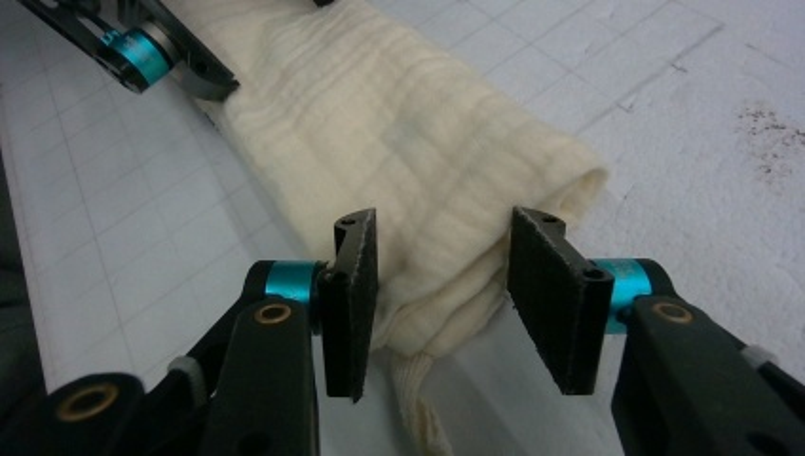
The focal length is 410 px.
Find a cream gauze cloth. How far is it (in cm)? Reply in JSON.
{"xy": [365, 122], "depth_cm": 13.0}
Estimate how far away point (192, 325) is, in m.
0.124
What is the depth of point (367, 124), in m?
0.129
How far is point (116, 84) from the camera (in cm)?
18.5
